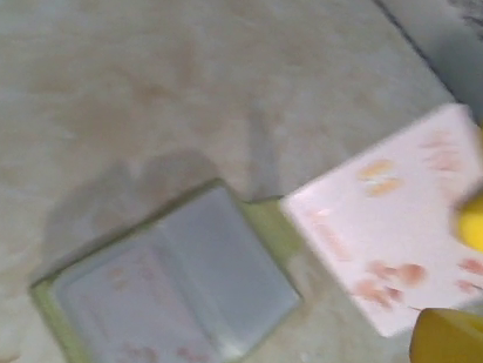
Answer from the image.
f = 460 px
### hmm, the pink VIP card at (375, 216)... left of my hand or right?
right

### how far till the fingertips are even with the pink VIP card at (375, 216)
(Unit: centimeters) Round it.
5 cm

